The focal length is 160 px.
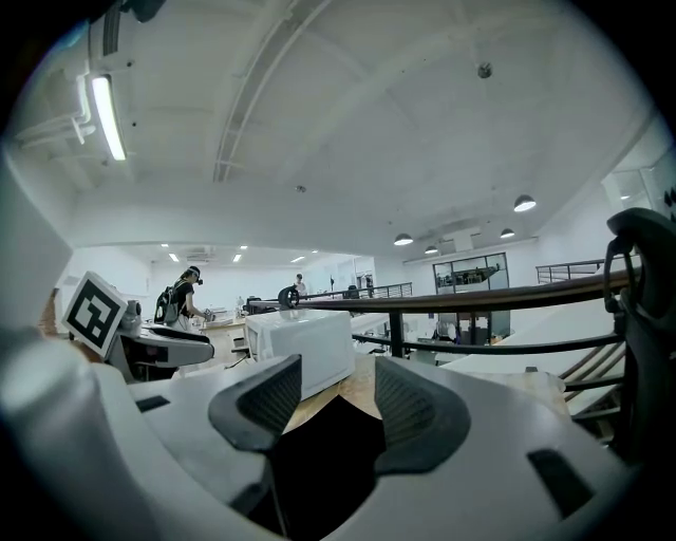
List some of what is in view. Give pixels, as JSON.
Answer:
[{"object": "bag", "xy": [316, 453]}]

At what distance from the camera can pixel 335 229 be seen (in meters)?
3.979

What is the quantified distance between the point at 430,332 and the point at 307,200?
19.552 feet

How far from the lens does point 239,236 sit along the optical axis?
8.757 ft

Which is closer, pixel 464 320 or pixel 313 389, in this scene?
pixel 313 389

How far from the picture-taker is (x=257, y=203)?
2.775 metres

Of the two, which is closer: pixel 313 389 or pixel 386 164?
pixel 313 389

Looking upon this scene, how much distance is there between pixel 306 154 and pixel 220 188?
5.573 feet

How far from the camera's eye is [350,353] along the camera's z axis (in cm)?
55.2

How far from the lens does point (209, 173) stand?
2.039m

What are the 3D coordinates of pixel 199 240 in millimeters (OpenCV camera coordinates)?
(-2408, -657, 2225)

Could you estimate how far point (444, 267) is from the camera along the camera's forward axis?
5.901 metres

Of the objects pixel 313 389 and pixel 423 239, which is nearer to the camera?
pixel 313 389

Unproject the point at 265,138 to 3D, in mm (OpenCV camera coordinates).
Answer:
(-1115, -2156, 1883)

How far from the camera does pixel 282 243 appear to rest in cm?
321.4

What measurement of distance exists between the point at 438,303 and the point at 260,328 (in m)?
0.669

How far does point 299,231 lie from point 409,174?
2.685 m

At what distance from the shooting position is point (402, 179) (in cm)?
300.1
